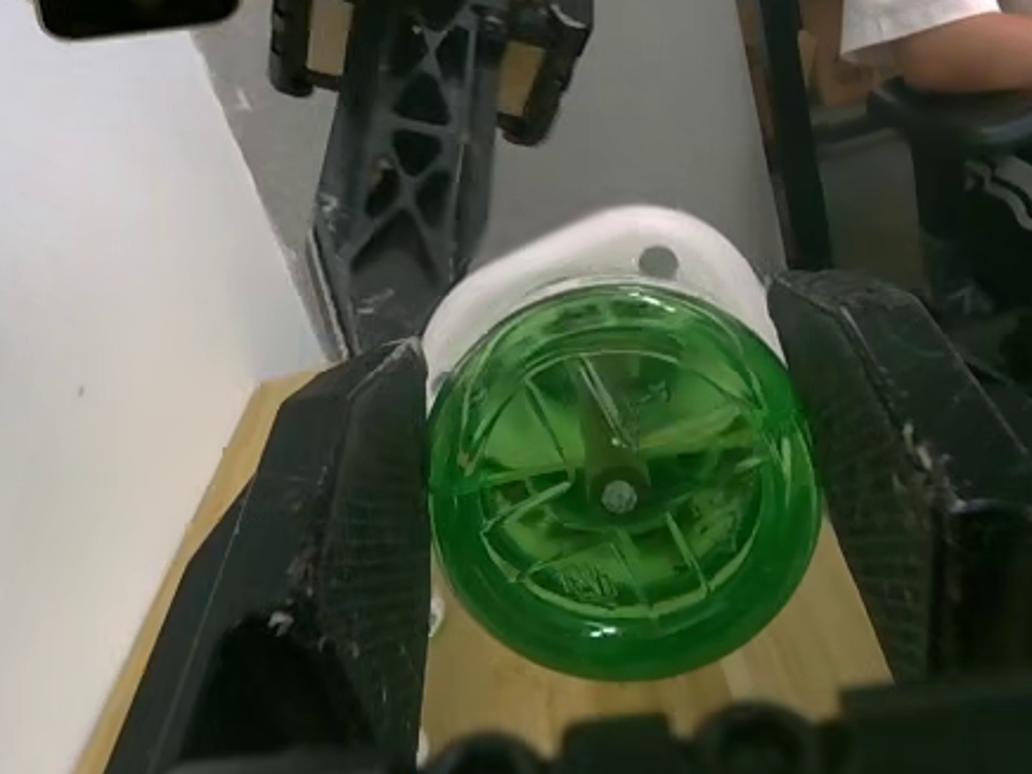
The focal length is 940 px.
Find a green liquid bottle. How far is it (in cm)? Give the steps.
Pixel: (628, 498)
Opposite edges: (581, 286), (659, 678)
Span in the image = sqrt((659 - 581)^2 + (678 - 286)^2) = 400 px
Real span: about 4.0 cm
Depth = focal length * real span / span in the image = 940 * 4.0 / 400 = 9.4 cm
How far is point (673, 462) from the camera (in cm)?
9.8
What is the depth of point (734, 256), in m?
0.107
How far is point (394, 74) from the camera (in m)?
0.158
